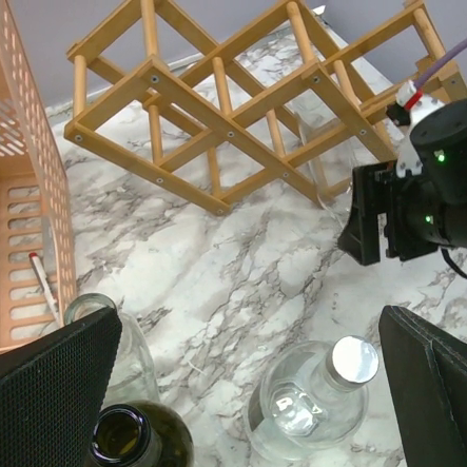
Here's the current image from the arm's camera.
the bottle located at (305, 411) depth along approach from the jaw tips (centimetres)	5.3
required lateral move for the bottle located at (305, 411)	right
